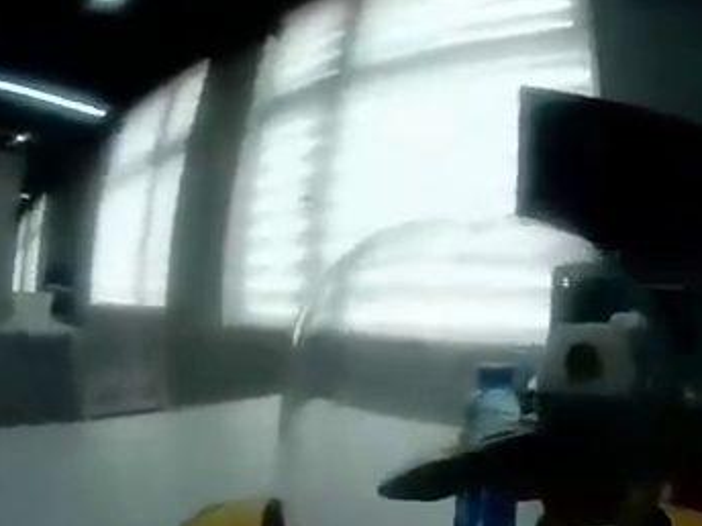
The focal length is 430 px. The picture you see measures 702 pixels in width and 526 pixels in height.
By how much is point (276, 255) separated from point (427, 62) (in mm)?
1147

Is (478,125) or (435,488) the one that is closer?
(435,488)

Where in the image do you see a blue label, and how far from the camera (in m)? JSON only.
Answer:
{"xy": [490, 520], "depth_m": 0.364}

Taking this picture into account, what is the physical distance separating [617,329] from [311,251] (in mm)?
1782

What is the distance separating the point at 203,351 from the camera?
2384mm

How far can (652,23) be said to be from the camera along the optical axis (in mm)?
1112

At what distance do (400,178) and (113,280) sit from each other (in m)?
2.84

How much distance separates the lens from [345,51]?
211.2 centimetres

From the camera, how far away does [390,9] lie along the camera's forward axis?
1989mm

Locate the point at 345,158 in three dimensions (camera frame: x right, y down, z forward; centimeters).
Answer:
(-3.7, -48.1, 195.3)

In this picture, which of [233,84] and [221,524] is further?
[233,84]

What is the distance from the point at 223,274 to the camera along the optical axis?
237.5 centimetres

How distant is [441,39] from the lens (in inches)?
68.63

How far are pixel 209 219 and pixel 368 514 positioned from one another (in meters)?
2.33

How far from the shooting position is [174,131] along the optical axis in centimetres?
311.9

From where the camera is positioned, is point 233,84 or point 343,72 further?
point 233,84

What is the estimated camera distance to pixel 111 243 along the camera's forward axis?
11.483ft

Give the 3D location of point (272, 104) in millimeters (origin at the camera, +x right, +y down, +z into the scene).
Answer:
(-495, -919, 2392)
